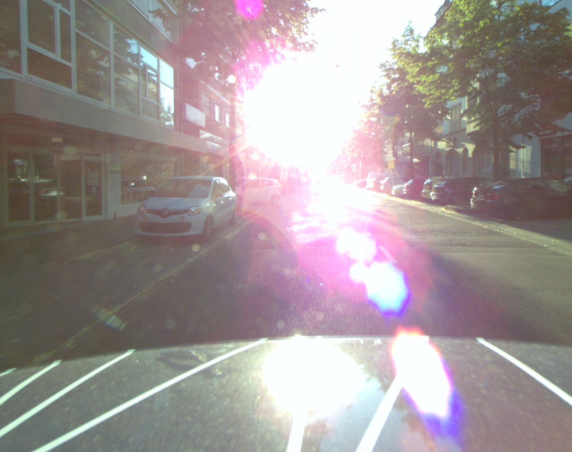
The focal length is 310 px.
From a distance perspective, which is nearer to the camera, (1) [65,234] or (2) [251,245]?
(2) [251,245]

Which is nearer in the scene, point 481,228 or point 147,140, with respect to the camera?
point 481,228

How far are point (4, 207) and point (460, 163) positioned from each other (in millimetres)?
28185

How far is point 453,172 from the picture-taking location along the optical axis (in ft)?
91.0

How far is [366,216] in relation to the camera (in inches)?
488

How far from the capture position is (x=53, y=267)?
6235 mm

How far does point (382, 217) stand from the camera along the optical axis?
1210 centimetres

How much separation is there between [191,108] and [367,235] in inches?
476

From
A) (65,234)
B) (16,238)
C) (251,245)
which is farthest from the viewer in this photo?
(65,234)

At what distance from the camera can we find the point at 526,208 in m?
9.36

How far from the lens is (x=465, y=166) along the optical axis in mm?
24816

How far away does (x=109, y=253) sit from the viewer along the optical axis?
7329 mm

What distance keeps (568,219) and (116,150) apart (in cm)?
1583

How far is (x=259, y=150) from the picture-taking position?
36034 mm

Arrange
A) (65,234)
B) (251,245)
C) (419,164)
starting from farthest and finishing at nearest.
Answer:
(419,164) → (65,234) → (251,245)

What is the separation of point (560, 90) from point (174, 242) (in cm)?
1325

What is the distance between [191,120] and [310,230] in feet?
33.9

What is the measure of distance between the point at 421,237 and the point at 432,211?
20.5 feet

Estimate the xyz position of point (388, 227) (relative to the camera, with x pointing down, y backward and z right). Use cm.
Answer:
(5, -971, 329)

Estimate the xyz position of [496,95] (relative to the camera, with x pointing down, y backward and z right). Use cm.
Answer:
(-458, -985, 752)

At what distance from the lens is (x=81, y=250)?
7.46 meters

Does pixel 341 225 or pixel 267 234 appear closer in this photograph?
pixel 267 234

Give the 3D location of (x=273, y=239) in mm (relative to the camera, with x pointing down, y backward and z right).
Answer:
(314, -8727, -289)
